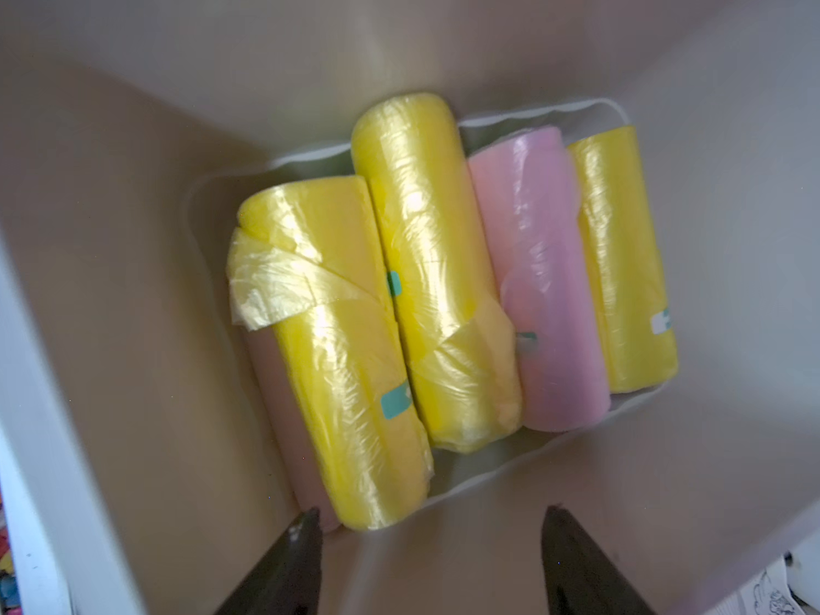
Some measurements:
Operator: Before I do anything, I need to know how wide the yellow roll @ (459, 339) is. [centimetres]
Robot: 4.5 centimeters.
Operator: For a two-finger grasp, how wide is the pink roll @ (525, 179)? [centimetres]
Robot: 4.2 centimeters.
Operator: how far away is the pink roll @ (525, 179) from the camera in this shot
[centimetres]
Robot: 16.5 centimeters.
Operator: How long do you think the pink roll @ (525, 179) is? [centimetres]
Robot: 13.2 centimeters.
